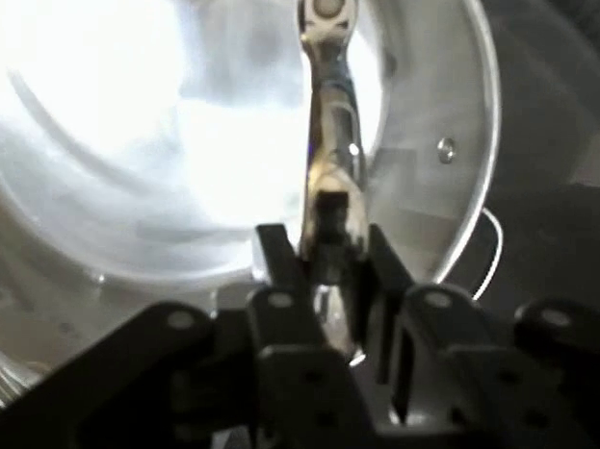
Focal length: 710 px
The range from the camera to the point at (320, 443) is 8.6 cm.
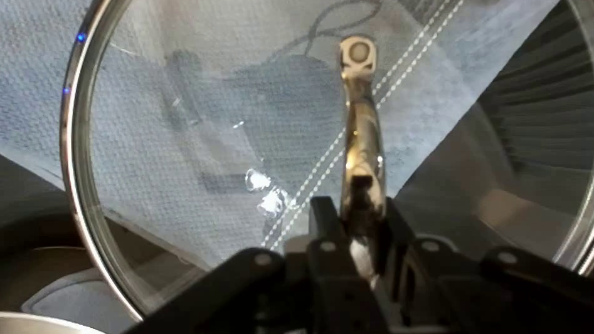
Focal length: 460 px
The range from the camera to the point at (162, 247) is 36.2 cm.
